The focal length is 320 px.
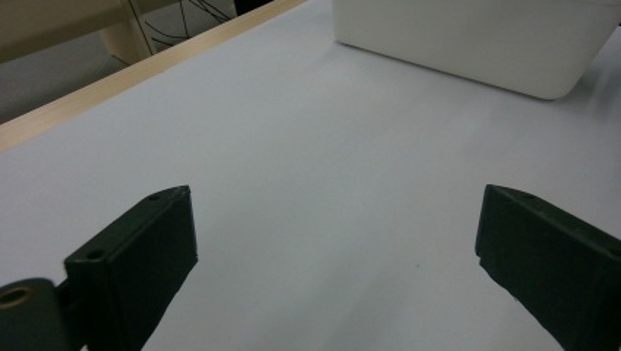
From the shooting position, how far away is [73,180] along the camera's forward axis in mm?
263

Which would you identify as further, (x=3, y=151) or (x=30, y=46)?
(x=30, y=46)

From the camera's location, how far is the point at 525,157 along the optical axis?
0.855ft

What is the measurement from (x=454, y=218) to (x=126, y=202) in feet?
0.80

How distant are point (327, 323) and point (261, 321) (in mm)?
37

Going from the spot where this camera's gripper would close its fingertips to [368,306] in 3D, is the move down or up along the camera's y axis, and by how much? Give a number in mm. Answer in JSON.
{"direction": "down", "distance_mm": 68}

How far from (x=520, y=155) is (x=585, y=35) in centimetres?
10.7

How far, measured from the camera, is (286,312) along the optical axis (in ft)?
0.60

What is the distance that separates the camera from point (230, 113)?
1.051 feet

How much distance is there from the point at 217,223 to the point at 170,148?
0.10 meters

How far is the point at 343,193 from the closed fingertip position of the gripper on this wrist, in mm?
130

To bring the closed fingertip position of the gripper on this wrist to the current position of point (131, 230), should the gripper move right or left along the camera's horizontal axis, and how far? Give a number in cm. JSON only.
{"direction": "left", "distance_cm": 4.8}

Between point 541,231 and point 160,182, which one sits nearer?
point 541,231

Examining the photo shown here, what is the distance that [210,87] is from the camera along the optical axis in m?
0.36

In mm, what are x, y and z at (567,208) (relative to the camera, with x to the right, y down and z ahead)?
(182, 23, 223)

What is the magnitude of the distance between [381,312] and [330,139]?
0.506 feet

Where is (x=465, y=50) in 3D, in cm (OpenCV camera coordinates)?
(15.4, -12.5, 31.5)

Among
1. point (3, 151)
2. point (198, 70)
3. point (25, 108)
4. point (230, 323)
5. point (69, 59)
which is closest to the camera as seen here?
point (230, 323)

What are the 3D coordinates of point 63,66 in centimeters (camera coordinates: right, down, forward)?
(-147.8, -65.6, 188.6)

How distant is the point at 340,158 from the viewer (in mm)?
268

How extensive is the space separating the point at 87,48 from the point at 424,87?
239.1 centimetres

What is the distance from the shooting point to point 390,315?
0.588ft

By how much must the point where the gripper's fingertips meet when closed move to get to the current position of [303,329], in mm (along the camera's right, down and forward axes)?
(-13, 78, 62)

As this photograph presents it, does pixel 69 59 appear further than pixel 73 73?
Yes

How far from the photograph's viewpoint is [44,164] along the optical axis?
278 millimetres

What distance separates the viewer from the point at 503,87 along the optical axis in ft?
1.04

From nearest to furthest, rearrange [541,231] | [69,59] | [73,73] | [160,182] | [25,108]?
[541,231] → [160,182] → [25,108] → [73,73] → [69,59]
